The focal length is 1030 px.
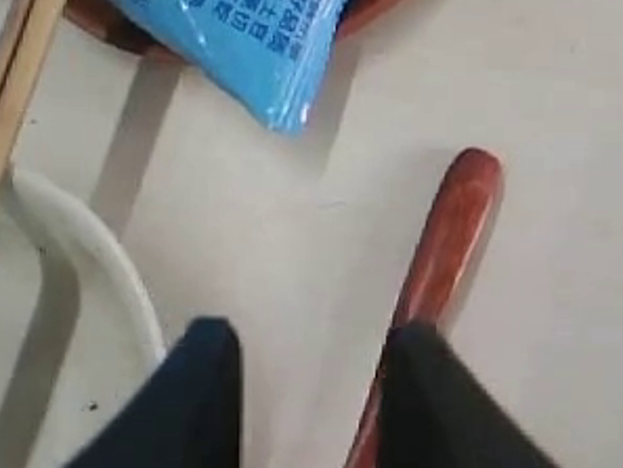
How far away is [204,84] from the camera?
0.305 metres

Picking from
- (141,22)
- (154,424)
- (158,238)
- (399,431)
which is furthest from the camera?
(158,238)

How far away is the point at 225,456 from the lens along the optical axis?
116 mm

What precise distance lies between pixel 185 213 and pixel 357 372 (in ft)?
0.219

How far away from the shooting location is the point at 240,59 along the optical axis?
0.266 meters

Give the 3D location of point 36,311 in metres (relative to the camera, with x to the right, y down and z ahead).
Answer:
(-0.078, 0.022, 0.294)

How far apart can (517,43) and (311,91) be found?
0.207 feet

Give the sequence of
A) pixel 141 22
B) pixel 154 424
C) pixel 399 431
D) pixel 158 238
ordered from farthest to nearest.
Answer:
pixel 158 238, pixel 141 22, pixel 399 431, pixel 154 424

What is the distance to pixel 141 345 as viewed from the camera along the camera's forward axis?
0.243m

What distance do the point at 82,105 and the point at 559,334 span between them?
0.152 metres

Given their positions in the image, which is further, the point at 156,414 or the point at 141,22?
the point at 141,22

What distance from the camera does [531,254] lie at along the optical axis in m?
0.285

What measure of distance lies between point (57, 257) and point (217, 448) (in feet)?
0.607

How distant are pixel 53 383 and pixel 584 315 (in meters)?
0.146

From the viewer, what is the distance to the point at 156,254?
0.979 ft

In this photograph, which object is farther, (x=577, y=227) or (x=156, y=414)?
(x=577, y=227)

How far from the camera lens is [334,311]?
0.290m

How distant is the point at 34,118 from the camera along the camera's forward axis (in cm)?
30.9

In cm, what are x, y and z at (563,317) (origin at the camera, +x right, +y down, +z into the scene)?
(6.7, 2.2, 28.2)

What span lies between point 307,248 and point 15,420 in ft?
0.306

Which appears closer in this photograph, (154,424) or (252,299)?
(154,424)

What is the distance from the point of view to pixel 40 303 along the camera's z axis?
0.964 ft

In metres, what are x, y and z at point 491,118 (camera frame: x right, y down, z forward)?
(0.051, -0.033, 0.292)
